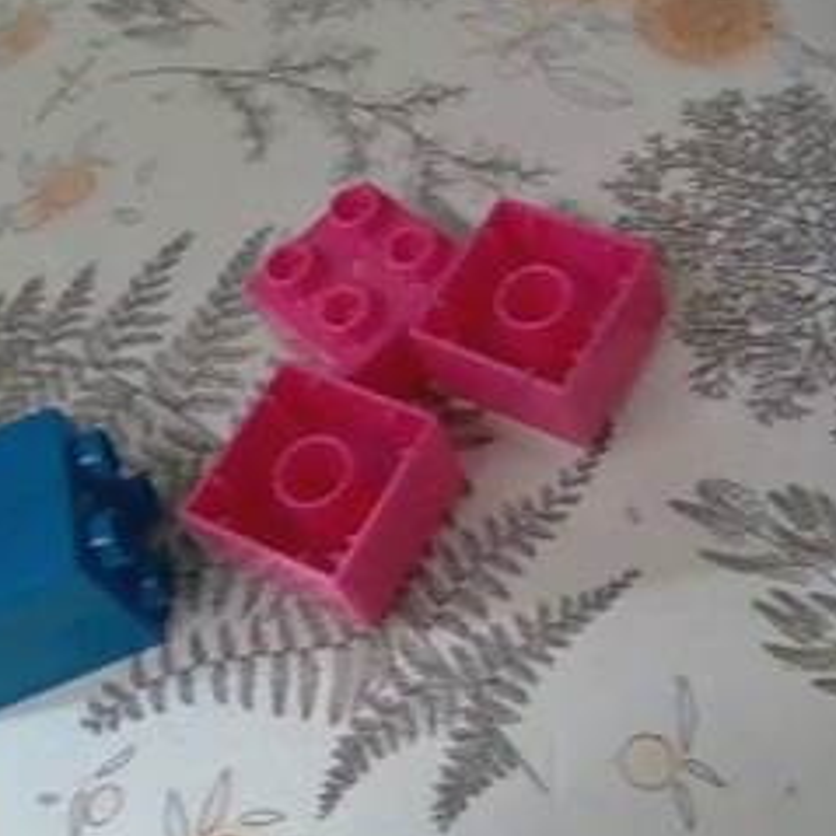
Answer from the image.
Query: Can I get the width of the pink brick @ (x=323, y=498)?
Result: Approximately 36 mm
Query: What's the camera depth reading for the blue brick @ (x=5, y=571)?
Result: Approximately 206 mm
